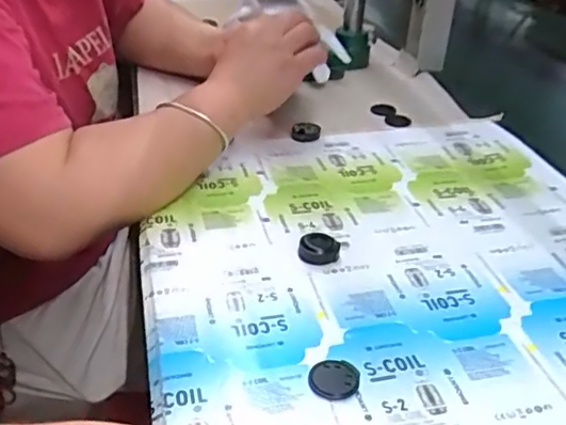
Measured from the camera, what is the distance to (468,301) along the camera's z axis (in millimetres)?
437

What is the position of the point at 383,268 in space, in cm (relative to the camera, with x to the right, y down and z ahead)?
(7.5, 4.2, 46.6)

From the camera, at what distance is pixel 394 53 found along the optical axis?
868 millimetres

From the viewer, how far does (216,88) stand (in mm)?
580

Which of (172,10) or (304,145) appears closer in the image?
(304,145)

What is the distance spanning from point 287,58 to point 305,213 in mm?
160

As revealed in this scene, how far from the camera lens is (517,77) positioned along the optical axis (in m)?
0.948

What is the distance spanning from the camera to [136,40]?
2.817ft

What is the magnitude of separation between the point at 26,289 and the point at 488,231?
0.442 meters

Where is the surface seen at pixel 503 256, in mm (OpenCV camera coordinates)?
(169, 34, 481)

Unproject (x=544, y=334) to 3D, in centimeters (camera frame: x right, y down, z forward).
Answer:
(17.0, 7.9, 40.9)

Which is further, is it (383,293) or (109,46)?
(109,46)

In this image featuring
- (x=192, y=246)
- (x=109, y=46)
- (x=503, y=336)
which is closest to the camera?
(x=503, y=336)

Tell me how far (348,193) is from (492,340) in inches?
7.91

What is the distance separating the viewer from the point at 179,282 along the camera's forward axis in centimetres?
45.4

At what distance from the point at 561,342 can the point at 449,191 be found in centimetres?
19.5

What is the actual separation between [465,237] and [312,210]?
0.127 m

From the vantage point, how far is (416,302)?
1.431ft

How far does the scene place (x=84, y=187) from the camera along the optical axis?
484mm

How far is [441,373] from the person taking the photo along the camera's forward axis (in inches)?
14.91

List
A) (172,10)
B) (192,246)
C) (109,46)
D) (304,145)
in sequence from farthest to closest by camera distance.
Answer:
(172,10) → (109,46) → (304,145) → (192,246)

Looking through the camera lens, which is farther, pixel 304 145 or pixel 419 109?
pixel 419 109

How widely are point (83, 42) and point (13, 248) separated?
0.321 m
